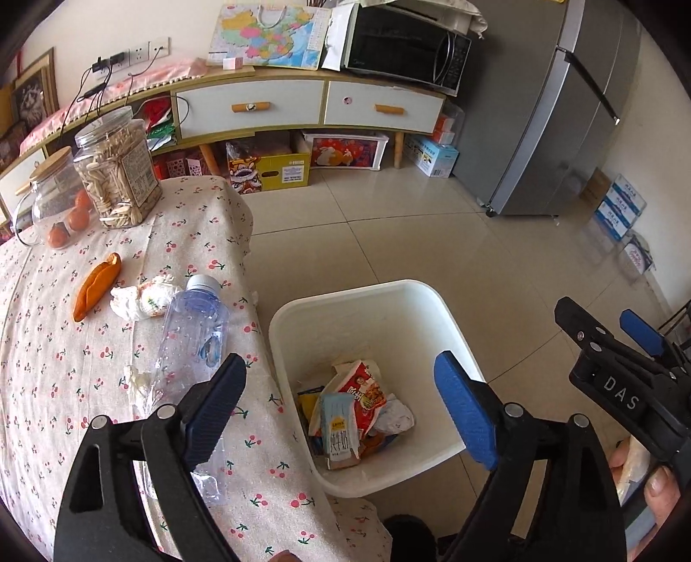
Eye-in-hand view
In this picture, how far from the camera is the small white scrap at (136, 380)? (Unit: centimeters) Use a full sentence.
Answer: The z-distance from the camera to the small white scrap at (136, 380) is 14.1 cm.
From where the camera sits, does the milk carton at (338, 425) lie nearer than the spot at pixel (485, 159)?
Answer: Yes
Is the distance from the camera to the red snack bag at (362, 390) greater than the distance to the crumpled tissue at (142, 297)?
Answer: Yes
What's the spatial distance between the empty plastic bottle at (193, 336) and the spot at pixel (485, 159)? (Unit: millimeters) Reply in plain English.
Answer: Straight-line distance, the empty plastic bottle at (193, 336) to the spot at pixel (485, 159): 1163 mm.
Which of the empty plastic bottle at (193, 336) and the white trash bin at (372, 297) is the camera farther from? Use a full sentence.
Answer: Measured from the camera, the farther of the empty plastic bottle at (193, 336) and the white trash bin at (372, 297) is the white trash bin.
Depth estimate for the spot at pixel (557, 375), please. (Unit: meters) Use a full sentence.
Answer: The camera is separated from the spot at pixel (557, 375) by 0.572 m.
